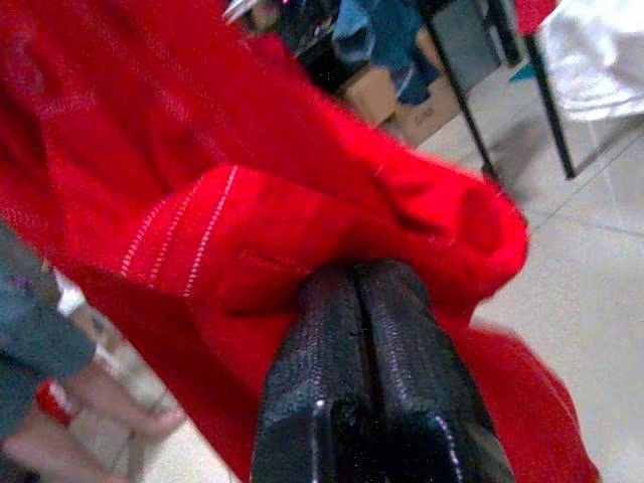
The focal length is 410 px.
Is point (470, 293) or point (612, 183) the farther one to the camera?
point (612, 183)

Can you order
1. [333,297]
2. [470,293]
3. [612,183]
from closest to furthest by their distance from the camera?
[333,297], [470,293], [612,183]

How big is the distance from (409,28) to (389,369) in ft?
3.25

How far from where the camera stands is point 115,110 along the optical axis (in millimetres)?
90

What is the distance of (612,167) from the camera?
93.8 centimetres

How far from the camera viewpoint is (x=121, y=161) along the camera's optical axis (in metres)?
0.09

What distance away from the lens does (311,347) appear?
62mm

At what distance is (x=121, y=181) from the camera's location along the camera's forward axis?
0.294 feet

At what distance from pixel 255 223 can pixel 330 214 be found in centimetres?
1.6

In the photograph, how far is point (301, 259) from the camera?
0.09 meters

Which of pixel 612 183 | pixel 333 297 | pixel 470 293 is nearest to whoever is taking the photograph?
pixel 333 297

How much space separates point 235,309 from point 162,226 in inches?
0.90

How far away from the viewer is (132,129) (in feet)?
0.30

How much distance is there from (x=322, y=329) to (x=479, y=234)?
66 mm

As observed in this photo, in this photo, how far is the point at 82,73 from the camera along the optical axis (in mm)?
88

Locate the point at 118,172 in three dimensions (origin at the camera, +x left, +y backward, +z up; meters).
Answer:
(0.045, -0.090, 0.015)

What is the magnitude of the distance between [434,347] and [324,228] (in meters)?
0.04

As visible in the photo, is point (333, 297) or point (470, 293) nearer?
point (333, 297)

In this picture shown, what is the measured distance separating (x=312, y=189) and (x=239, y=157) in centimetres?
1.8

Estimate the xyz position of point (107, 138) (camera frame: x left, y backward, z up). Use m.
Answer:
(0.047, -0.090, 0.022)

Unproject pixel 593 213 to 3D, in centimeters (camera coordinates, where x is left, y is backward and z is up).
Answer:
(-62.7, -90.5, 5.4)

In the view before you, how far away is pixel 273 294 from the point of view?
85mm

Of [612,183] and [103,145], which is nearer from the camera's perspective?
[103,145]
